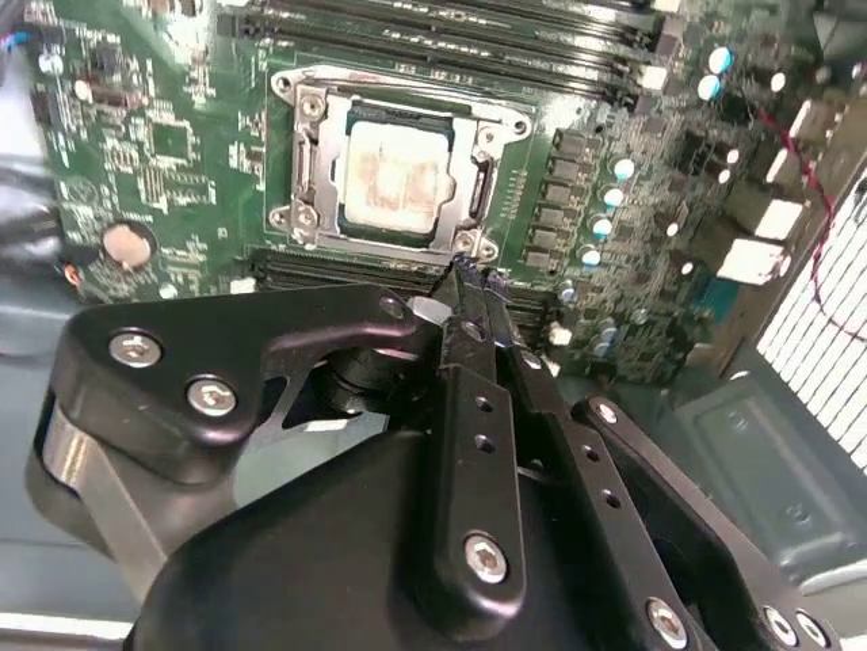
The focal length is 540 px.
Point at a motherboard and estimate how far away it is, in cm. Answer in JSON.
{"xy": [245, 145], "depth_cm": 21.9}
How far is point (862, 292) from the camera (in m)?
0.182
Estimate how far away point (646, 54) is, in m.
0.189
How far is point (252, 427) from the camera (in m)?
0.070
